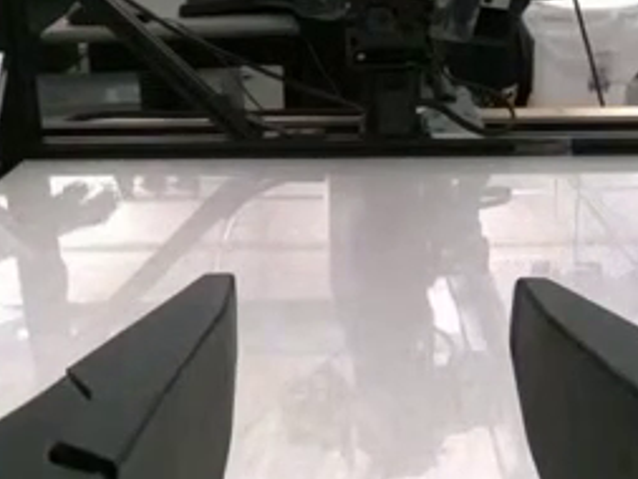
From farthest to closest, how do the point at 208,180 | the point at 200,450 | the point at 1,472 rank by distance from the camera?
the point at 208,180, the point at 200,450, the point at 1,472

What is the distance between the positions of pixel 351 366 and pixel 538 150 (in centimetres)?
39.5

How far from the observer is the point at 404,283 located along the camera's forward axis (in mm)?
501

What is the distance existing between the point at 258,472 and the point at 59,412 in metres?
0.284

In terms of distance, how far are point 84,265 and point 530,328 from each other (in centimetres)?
46.2

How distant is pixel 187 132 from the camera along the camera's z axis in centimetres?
76.4

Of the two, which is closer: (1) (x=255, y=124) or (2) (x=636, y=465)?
(2) (x=636, y=465)

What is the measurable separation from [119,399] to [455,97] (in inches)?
29.48

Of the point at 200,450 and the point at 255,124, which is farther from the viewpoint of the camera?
the point at 255,124

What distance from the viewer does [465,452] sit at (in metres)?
0.353

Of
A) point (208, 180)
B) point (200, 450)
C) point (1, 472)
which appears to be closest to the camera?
point (1, 472)

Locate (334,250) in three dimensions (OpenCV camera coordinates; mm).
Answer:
(10, 7, 550)

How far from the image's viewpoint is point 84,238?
0.568m

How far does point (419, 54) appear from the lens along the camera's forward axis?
696 millimetres

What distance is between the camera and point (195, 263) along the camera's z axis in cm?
53.3

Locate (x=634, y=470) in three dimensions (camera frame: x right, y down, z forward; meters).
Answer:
(0.028, 0.021, 0.076)

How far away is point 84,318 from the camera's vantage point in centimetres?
46.4

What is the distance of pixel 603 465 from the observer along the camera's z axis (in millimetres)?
82

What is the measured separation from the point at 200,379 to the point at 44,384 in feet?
1.151

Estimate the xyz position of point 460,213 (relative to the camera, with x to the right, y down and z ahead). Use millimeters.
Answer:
(104, -21, 610)

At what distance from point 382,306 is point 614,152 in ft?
1.186

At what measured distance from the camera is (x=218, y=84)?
79.1 centimetres
